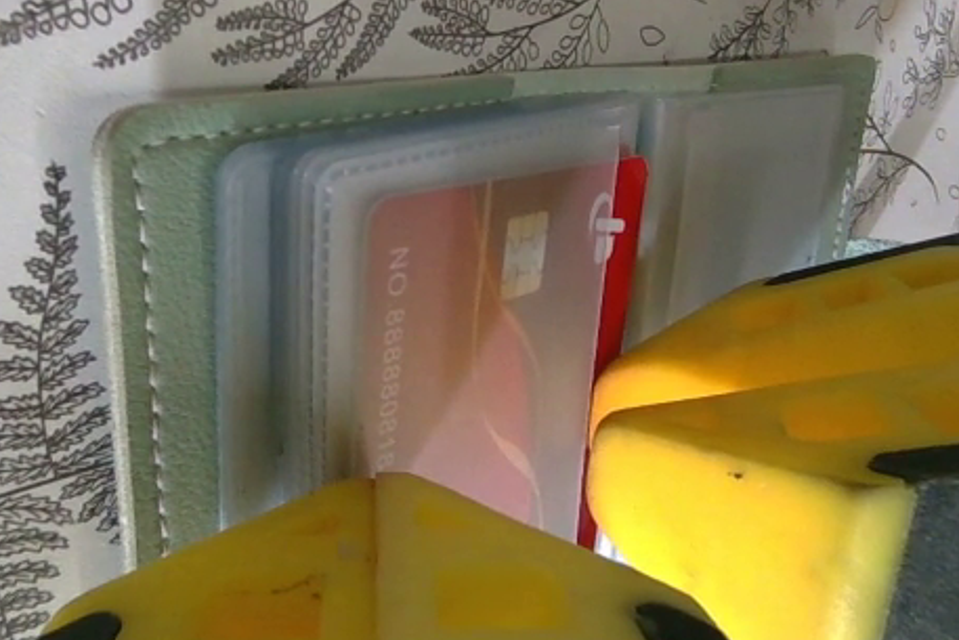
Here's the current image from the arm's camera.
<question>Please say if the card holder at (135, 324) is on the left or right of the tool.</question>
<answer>Confirmed: left.</answer>
